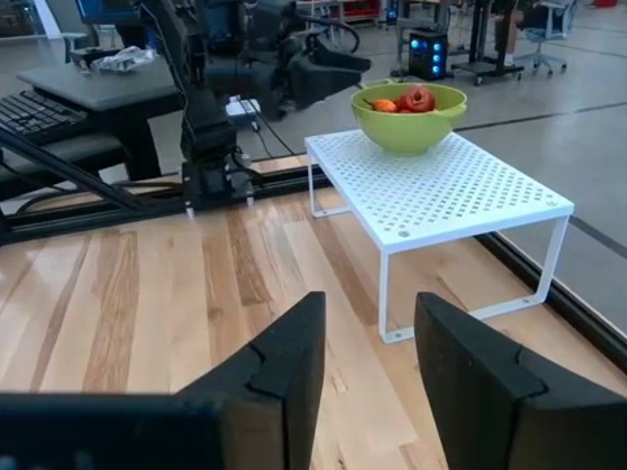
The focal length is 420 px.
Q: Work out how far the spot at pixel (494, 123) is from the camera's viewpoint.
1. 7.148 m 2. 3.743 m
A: 2
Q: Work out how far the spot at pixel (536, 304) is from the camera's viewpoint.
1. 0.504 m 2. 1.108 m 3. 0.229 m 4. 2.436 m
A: 1
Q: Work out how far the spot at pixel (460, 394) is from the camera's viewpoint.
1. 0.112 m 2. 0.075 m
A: 2
